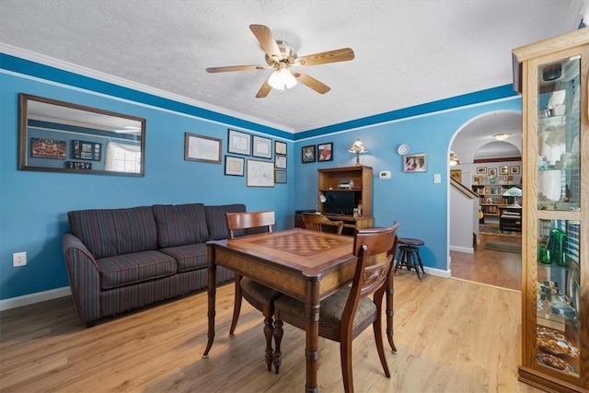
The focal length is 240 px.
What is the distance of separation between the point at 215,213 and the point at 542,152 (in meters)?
3.30

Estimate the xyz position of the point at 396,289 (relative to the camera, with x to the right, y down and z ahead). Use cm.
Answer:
(119, 109, 278)

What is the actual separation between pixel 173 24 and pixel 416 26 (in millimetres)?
1857

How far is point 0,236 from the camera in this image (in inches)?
84.9

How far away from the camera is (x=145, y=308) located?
7.45 feet

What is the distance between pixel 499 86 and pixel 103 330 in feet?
15.3

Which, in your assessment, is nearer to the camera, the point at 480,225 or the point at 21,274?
the point at 21,274

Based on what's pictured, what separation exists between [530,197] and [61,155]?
3939 mm

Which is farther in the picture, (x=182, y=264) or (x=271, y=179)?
(x=271, y=179)

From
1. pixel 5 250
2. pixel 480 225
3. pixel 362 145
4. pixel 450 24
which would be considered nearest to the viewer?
pixel 450 24

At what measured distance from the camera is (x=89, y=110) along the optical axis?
8.43 ft

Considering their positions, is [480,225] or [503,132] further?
[480,225]

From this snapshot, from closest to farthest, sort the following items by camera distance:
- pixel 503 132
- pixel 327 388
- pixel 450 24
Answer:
pixel 327 388, pixel 450 24, pixel 503 132

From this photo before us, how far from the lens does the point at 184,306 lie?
234 centimetres

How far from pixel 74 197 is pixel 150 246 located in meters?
0.90

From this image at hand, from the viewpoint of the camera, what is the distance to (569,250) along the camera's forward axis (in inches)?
55.5

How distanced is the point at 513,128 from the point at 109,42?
6180mm

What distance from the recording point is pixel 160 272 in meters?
2.28

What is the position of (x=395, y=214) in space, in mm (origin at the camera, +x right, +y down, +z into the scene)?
(1566, 286, 3693)

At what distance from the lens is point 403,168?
11.8 ft

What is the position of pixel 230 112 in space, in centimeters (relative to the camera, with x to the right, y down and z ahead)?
(-103, -135, 382)

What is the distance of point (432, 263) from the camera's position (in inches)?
130

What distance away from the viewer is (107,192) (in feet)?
8.88
